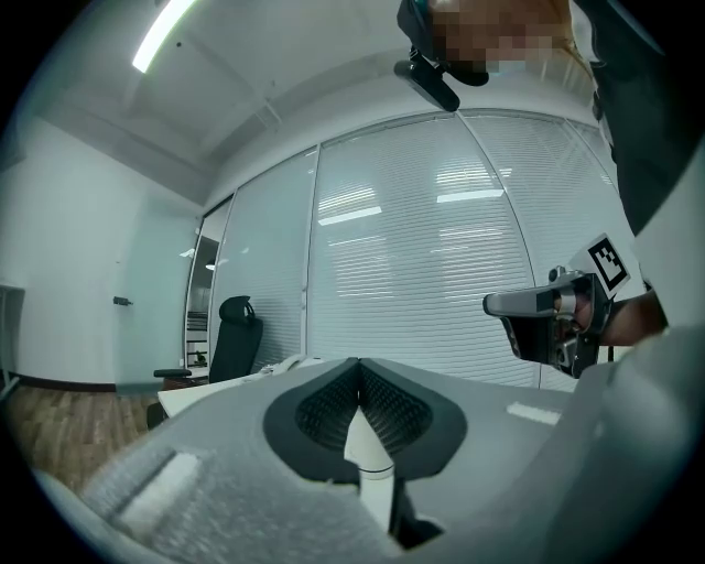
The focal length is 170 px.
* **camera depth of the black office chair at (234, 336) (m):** 0.821
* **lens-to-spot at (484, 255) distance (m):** 0.609
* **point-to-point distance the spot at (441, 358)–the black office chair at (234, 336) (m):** 1.084
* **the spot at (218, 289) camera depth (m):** 1.199
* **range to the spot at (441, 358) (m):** 0.588
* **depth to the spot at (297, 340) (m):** 0.830
